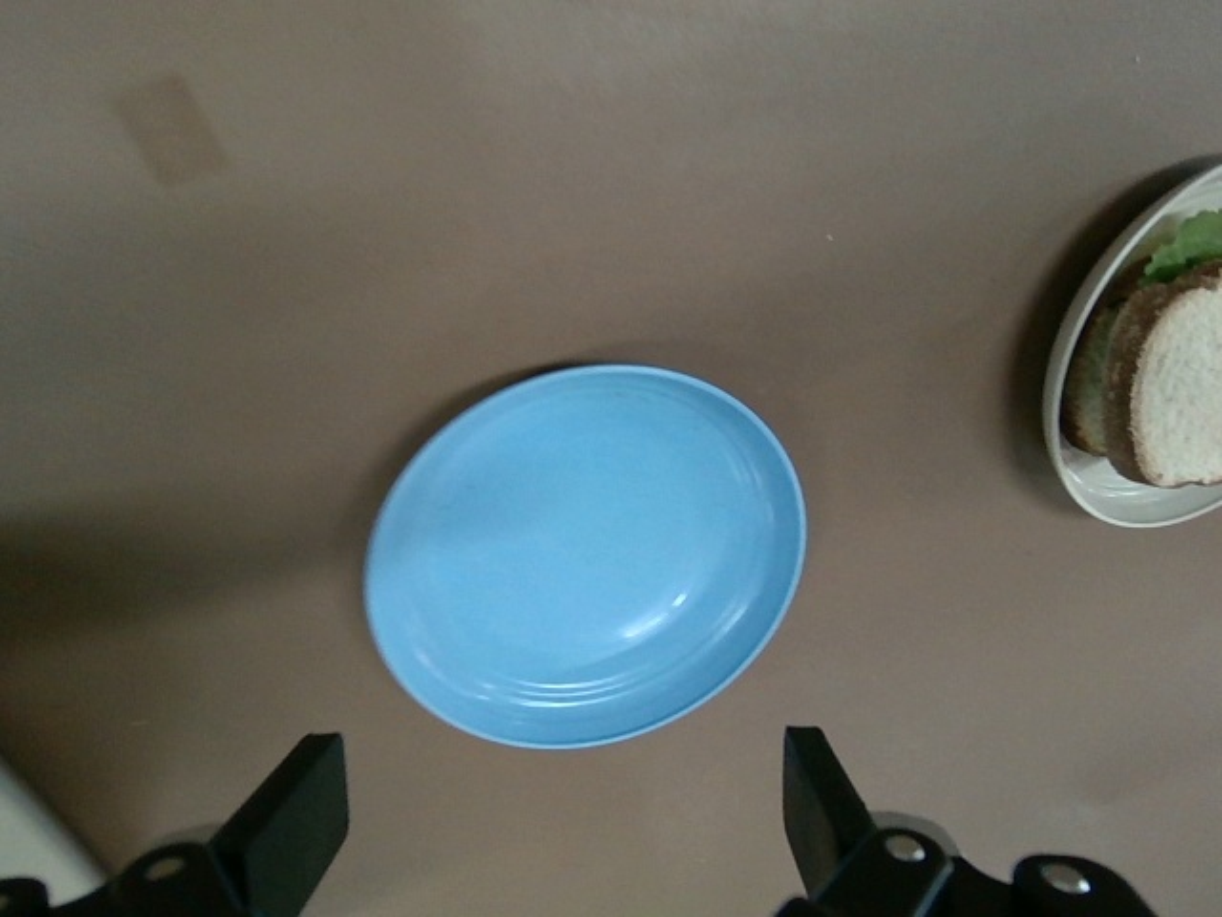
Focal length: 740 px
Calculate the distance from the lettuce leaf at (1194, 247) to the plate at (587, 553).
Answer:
31.4 cm
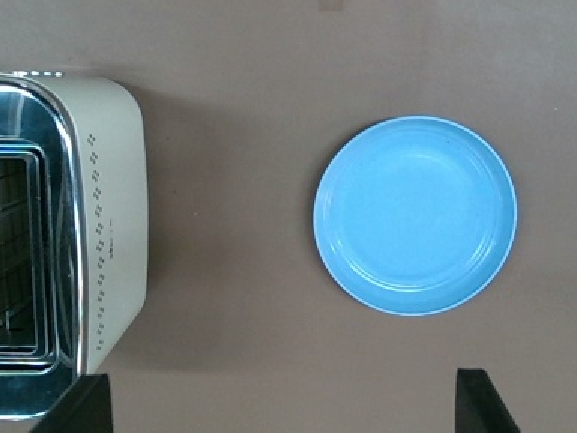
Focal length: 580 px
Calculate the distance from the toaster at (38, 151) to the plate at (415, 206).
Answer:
34.4 cm
